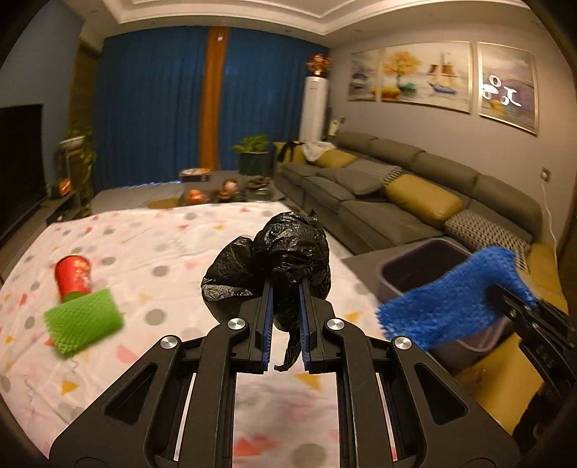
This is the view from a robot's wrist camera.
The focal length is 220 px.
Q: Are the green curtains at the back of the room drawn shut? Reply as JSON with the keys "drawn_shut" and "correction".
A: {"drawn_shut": true, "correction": "The curtains are blue, not green."}
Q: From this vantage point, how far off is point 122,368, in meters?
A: 0.16
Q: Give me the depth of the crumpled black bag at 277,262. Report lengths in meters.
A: 0.12
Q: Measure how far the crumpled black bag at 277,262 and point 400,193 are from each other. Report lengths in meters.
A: 1.81
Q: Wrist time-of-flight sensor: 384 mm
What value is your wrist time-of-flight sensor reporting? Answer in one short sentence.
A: My wrist time-of-flight sensor reads 384 mm.
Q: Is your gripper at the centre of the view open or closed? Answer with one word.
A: Closed
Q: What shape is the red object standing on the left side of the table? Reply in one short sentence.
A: The red object is a cylinder.
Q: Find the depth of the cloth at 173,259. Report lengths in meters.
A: 0.36
